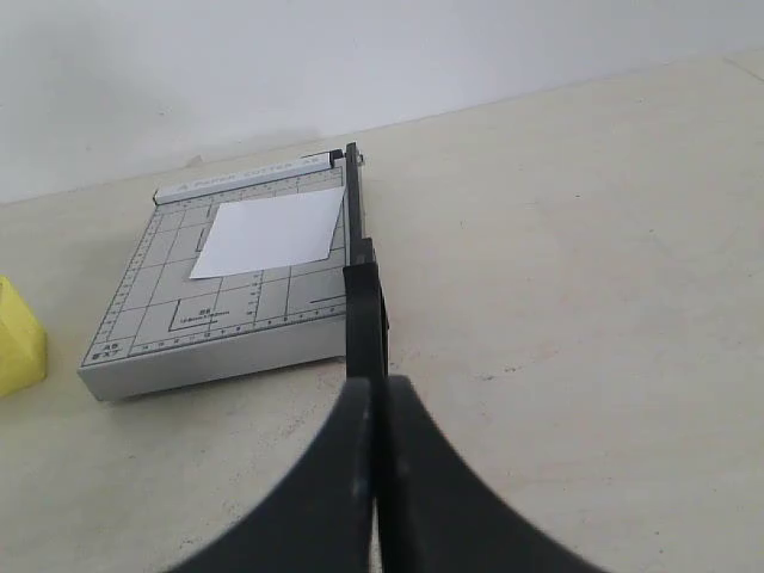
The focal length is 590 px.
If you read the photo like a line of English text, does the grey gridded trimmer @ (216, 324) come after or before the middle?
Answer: Before.
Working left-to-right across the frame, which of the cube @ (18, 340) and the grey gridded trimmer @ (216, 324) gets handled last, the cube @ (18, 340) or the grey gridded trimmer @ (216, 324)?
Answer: The grey gridded trimmer.
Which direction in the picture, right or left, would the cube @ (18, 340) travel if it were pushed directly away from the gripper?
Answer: Left.
